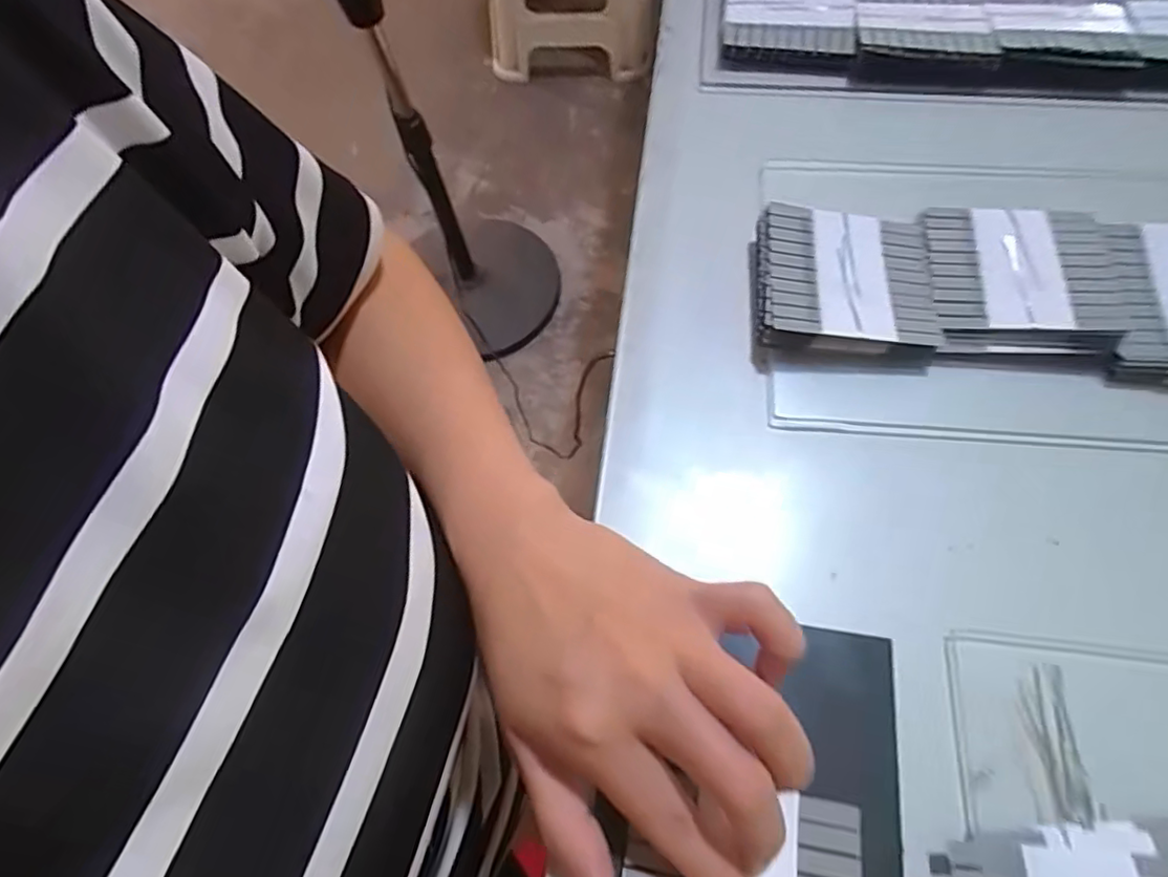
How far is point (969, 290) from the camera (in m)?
0.300
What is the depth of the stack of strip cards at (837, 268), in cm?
31.6
